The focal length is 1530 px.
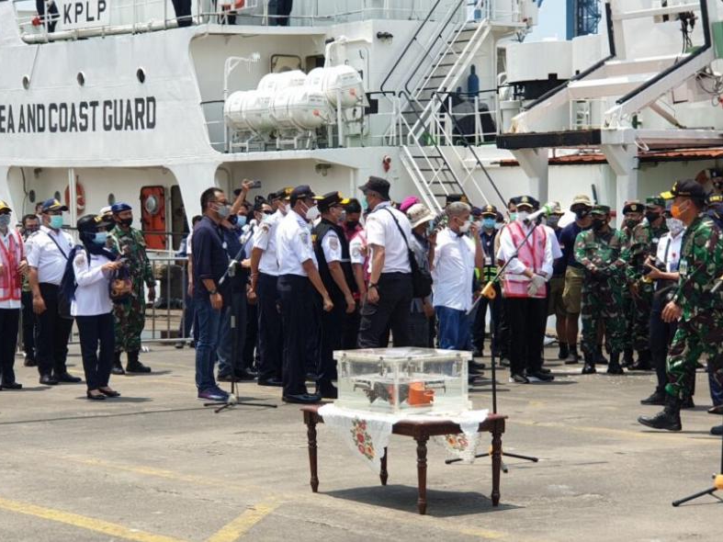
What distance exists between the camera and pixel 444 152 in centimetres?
2148

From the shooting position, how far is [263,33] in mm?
23327

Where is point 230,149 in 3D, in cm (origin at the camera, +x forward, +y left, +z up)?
(2313, 199, 184)

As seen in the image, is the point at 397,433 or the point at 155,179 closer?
the point at 397,433

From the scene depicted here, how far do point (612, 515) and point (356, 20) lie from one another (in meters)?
16.7

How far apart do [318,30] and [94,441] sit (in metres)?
14.0

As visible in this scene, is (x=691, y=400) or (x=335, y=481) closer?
(x=335, y=481)

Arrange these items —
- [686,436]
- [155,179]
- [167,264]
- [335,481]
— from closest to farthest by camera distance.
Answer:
[335,481] → [686,436] → [167,264] → [155,179]

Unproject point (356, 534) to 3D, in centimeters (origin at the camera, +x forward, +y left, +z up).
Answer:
(749, 2, -129)

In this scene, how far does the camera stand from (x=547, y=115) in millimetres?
21187

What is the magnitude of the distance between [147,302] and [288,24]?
5.16 metres

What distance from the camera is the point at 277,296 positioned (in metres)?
13.4

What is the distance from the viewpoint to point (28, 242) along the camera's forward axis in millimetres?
14435

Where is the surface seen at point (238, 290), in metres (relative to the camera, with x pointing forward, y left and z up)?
(15.00, 1.21, -0.19)

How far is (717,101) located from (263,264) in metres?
8.59

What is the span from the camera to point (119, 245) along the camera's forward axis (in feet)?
47.9

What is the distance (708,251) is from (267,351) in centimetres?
500

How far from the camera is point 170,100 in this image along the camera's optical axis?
78.2 feet

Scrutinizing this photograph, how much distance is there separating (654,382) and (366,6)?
10.6m

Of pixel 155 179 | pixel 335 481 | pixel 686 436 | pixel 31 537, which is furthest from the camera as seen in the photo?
pixel 155 179

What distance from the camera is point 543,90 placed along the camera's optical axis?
2242cm

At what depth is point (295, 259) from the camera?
1246 centimetres

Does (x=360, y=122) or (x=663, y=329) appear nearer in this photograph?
(x=663, y=329)
